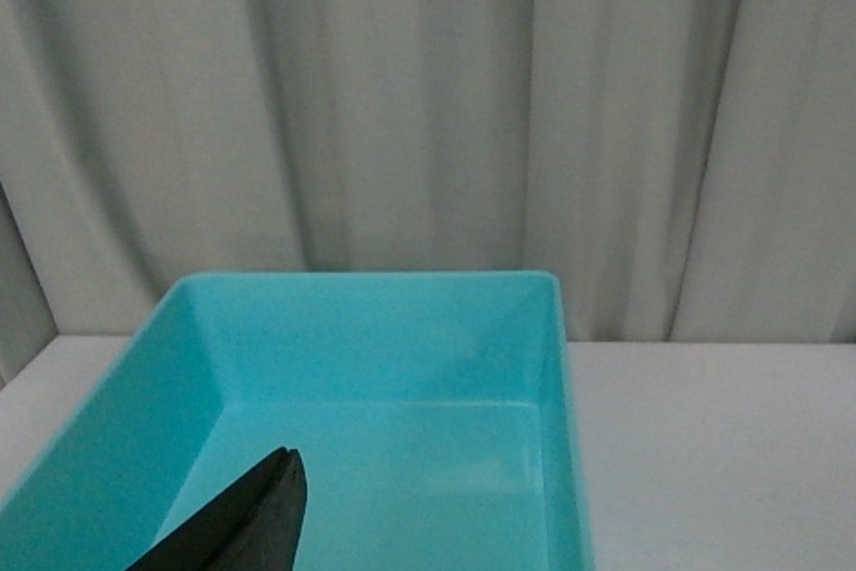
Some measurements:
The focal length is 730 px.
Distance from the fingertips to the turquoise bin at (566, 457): 24.7 cm.
